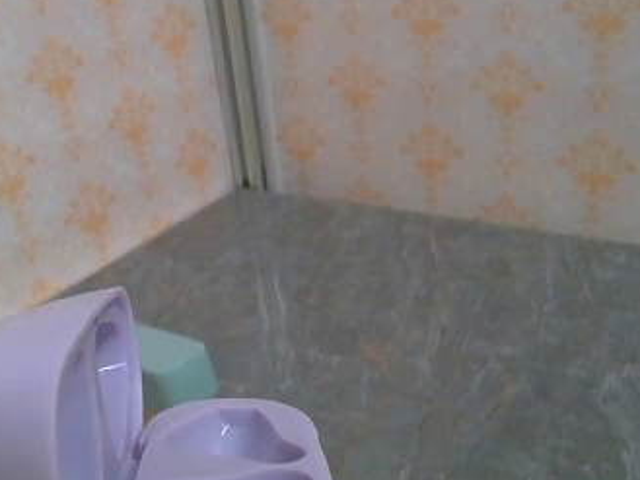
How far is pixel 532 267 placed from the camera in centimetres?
56.2

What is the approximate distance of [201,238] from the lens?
2.185ft

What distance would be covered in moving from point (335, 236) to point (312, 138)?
0.17 metres

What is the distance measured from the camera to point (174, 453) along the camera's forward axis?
0.266 ft

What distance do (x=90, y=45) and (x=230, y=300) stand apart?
0.26m

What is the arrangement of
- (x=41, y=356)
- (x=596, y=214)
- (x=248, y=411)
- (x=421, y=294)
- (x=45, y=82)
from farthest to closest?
(x=596, y=214) > (x=45, y=82) > (x=421, y=294) > (x=248, y=411) > (x=41, y=356)

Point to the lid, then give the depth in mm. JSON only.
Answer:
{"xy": [32, 438], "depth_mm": 56}

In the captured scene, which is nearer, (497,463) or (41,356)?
(41,356)

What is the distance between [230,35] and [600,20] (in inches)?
13.00

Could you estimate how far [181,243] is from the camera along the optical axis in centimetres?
65.7

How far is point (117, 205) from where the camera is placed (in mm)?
681

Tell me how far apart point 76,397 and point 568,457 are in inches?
14.14

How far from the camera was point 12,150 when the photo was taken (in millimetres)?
580

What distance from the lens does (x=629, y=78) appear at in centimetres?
59.7

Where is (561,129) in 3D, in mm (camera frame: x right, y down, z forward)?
(190, -88, 640)

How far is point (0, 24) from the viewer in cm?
55.5

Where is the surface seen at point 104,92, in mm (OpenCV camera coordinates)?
(-188, -129, 650)

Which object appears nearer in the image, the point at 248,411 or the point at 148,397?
the point at 248,411
